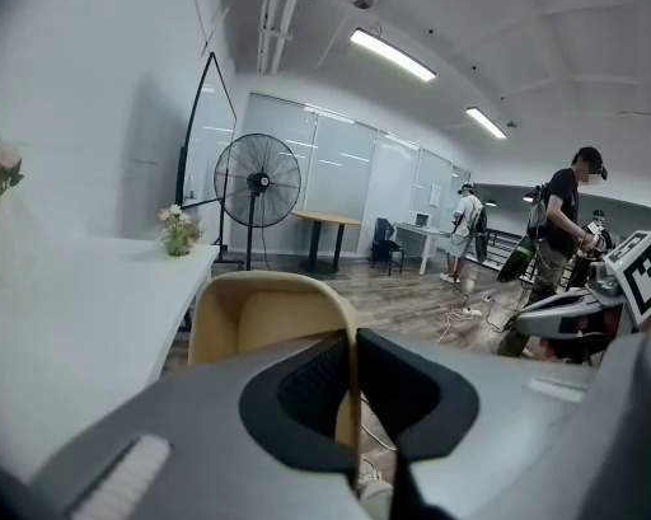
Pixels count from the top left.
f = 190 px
depth to the spot at (275, 155): 1.54 m
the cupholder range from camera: not in this picture
the standing fan distance from viewpoint: 1.54 m
the spot at (496, 98) camera range: 2.16 m
